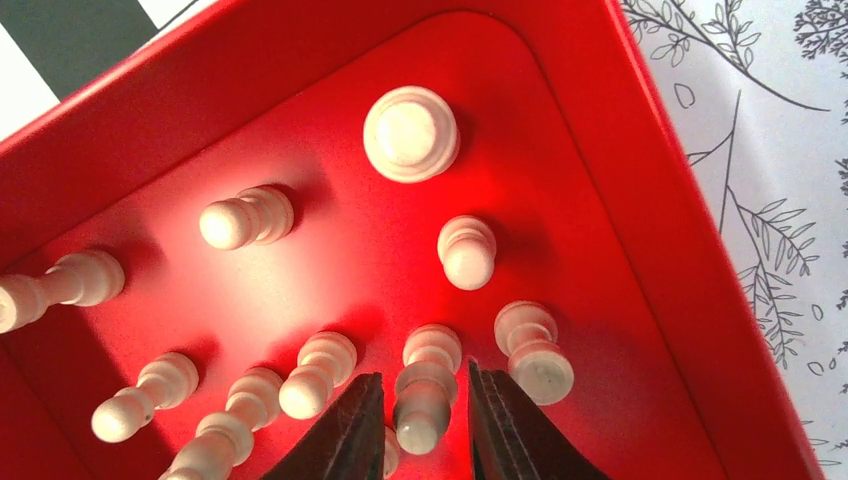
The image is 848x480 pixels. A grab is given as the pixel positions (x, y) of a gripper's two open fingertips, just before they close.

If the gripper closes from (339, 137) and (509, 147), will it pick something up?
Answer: Yes

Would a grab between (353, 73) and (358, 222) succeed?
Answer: No

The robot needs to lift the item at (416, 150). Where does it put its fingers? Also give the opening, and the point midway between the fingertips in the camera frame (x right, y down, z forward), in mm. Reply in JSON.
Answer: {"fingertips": [[345, 142], [502, 148]], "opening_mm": 36, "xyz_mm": [-1, -22, 97]}

